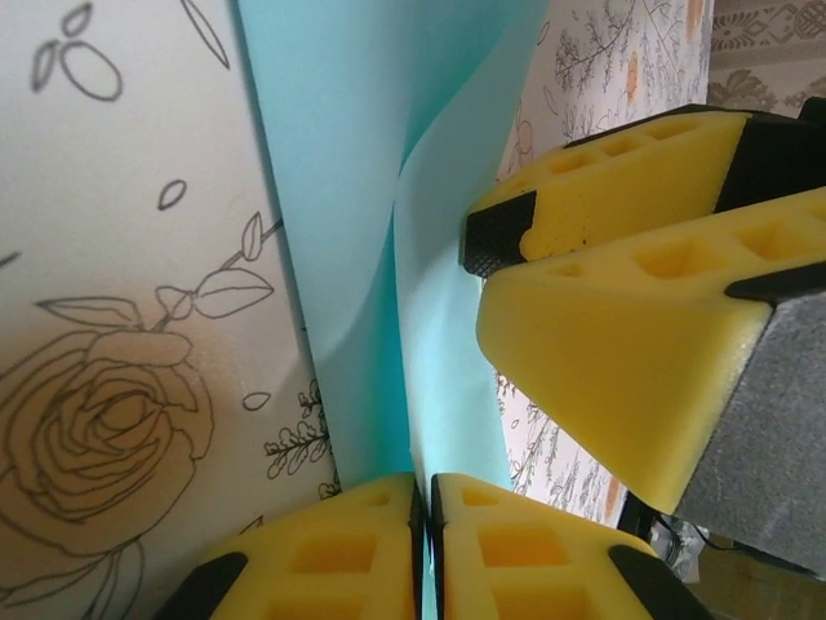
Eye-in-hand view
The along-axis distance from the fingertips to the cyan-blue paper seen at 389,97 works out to 2.1 cm.
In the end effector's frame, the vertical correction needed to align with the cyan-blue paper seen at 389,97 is 6.7 cm up.
